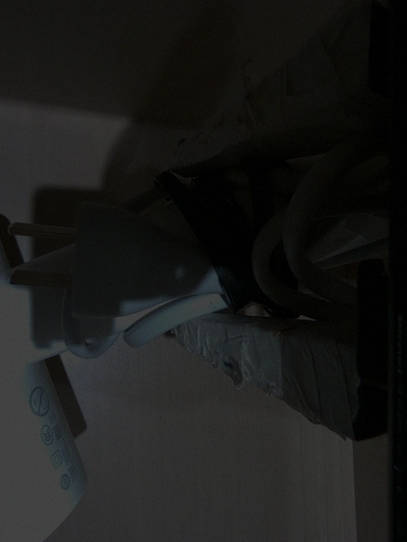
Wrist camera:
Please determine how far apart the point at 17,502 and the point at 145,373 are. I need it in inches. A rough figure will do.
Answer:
About 3 inches
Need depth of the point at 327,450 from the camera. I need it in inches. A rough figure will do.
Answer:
About 9 inches
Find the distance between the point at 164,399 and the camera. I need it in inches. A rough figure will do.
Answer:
About 8 inches
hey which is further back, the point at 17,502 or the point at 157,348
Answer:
The point at 157,348
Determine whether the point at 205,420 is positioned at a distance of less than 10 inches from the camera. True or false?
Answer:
True
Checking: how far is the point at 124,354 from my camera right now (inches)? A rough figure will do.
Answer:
About 8 inches
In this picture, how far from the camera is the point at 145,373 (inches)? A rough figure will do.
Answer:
About 8 inches
